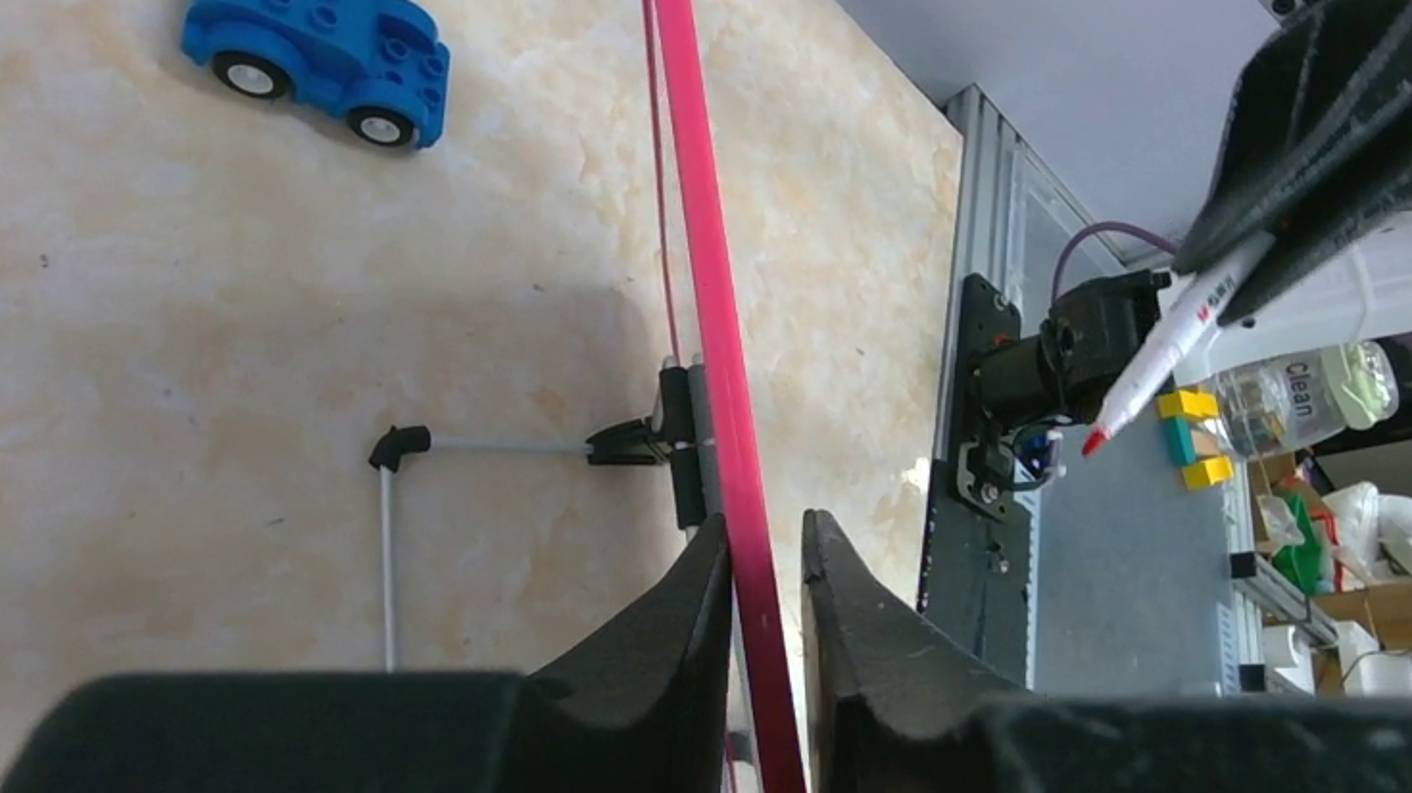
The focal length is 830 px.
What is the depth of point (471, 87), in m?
0.400
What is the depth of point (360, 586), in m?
0.313
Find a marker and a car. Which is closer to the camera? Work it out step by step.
Marker: at (1193, 313), depth ≈ 20.4 cm
Car: at (304, 39), depth ≈ 31.3 cm
Compare the depths: 20.4 < 31.3
Closer: marker
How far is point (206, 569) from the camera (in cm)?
28.1
